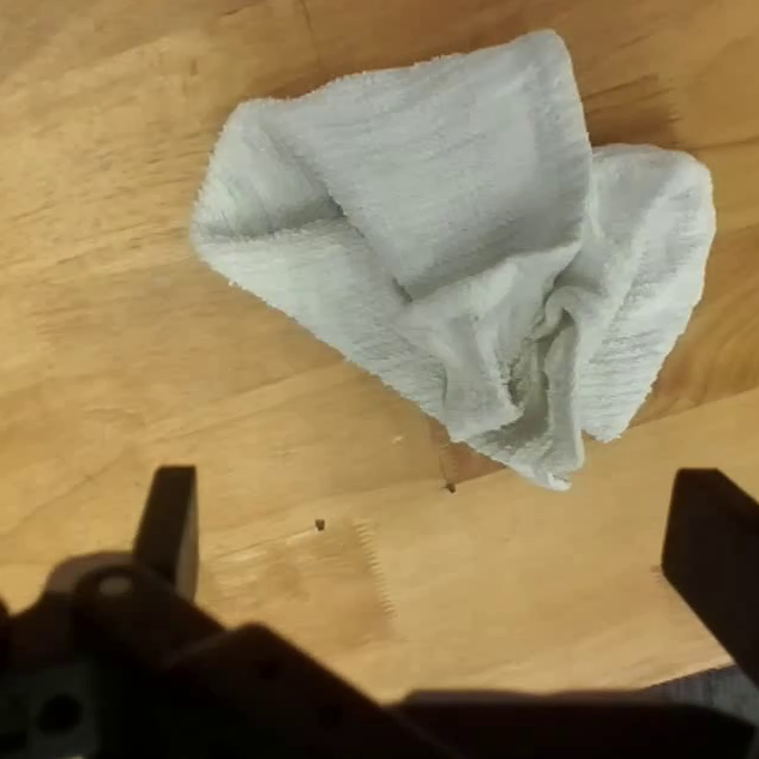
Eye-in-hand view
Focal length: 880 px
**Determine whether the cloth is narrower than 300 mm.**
yep

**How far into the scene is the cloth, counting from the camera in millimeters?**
That's 336 mm.

